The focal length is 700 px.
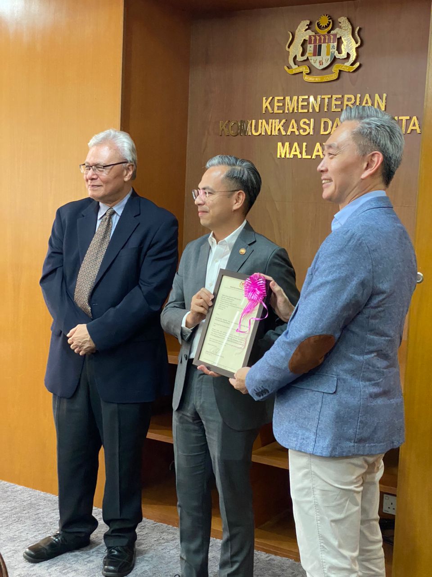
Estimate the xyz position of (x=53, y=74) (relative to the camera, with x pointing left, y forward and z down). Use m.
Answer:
(0.85, 3.65, -1.11)

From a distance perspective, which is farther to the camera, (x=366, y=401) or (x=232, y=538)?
(x=232, y=538)

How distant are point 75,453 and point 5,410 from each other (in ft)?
3.12

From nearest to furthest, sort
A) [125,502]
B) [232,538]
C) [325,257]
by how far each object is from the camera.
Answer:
[325,257]
[232,538]
[125,502]

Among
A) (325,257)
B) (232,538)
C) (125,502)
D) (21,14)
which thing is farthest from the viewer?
(21,14)

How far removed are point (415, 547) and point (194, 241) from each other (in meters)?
1.49

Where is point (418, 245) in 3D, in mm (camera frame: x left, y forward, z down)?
(-775, 2682, -163)

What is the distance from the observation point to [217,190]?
8.51 ft

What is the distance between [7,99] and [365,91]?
1.90 m

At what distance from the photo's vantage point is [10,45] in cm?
377

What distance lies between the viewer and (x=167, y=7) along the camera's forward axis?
3.75 meters

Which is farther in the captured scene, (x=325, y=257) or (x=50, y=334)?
(x=50, y=334)

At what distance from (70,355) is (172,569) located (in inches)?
40.1

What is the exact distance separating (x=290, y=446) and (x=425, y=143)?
1.36m

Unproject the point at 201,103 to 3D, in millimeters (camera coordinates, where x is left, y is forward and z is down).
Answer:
(83, 3979, -1045)

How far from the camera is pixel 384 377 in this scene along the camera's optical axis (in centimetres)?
190

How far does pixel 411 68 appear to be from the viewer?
3400 mm

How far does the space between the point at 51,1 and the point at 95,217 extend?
1333mm

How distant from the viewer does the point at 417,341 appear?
8.84 ft

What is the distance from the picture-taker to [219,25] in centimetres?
389

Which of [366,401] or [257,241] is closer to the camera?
[366,401]

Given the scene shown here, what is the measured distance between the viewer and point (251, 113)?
3848 millimetres

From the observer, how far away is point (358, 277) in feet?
5.88
